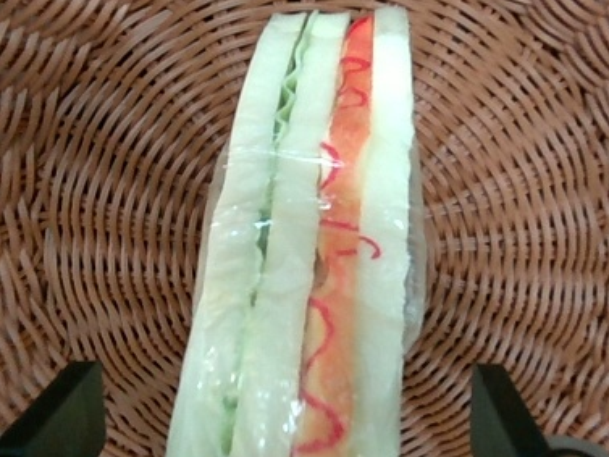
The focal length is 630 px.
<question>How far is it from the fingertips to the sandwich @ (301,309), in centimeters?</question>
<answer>3.2 centimetres from the fingertips.</answer>
